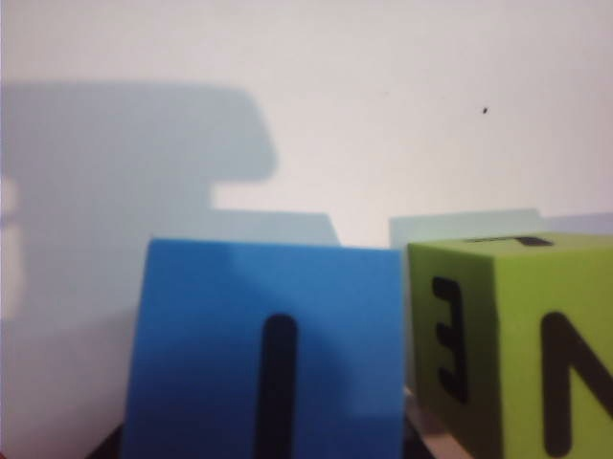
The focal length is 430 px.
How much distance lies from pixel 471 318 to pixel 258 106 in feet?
0.269

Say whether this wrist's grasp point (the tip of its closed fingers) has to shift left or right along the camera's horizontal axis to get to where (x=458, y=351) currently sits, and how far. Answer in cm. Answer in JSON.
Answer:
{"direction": "right", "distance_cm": 4.3}

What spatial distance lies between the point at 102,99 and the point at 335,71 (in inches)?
2.63

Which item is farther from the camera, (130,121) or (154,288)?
(130,121)

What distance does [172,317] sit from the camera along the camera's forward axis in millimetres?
78

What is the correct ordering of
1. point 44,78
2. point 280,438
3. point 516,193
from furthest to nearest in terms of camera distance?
1. point 516,193
2. point 44,78
3. point 280,438

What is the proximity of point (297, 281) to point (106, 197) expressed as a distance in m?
0.071

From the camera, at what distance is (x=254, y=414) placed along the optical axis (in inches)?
2.94

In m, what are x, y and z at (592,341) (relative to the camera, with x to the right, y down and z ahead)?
(0.057, 0.023, 0.089)

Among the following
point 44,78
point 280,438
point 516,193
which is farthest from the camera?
point 516,193

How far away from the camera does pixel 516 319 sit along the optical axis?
0.284 ft

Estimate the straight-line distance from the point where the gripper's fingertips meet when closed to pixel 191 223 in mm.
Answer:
57

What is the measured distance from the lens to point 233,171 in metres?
0.127

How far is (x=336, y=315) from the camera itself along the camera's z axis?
8.1cm

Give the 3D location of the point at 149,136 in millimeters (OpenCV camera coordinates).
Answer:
(-47, -27, 124)

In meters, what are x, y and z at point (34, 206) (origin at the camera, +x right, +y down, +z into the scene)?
(-0.077, -0.007, 0.120)

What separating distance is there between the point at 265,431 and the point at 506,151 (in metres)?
0.112

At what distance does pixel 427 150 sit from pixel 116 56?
0.309 feet

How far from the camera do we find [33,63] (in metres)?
0.119

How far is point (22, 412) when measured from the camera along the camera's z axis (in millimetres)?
121

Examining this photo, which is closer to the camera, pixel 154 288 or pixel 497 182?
pixel 154 288

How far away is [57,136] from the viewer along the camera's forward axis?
120 mm

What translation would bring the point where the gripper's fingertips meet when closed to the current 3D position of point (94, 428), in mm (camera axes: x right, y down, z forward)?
(-53, 18, 29)

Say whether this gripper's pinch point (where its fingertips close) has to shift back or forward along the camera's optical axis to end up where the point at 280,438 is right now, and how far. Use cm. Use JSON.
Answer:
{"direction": "back", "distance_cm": 2.1}

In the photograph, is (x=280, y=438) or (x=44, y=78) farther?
(x=44, y=78)

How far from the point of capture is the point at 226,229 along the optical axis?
12.7cm

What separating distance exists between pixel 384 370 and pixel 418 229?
66 millimetres
